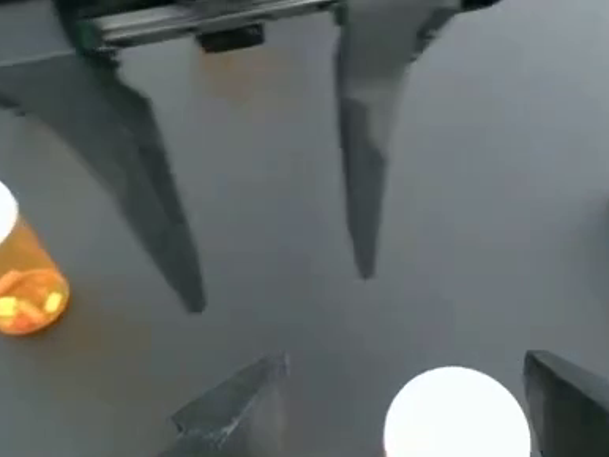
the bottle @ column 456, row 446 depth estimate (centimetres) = 15.8
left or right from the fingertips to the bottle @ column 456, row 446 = right
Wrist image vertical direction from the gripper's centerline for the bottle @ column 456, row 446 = down
